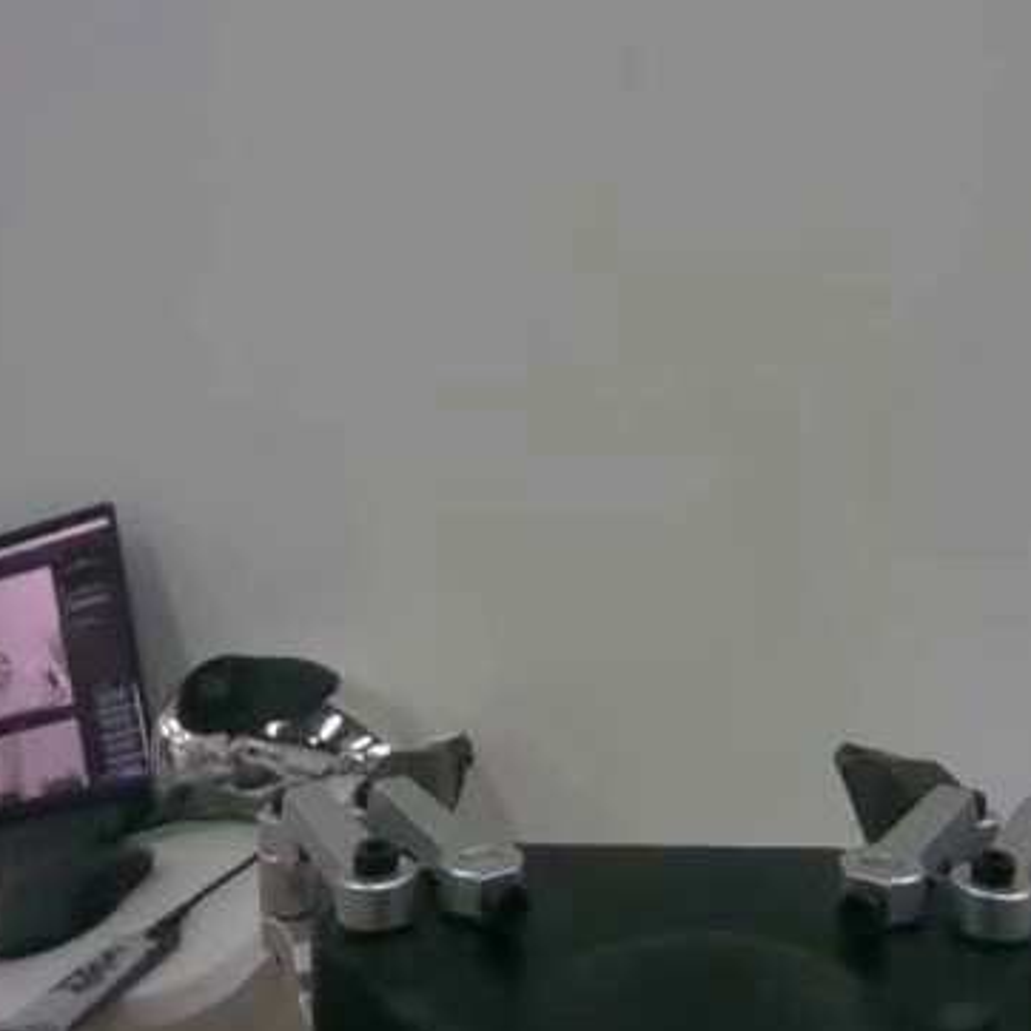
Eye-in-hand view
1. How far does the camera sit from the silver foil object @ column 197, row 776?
68.6 cm
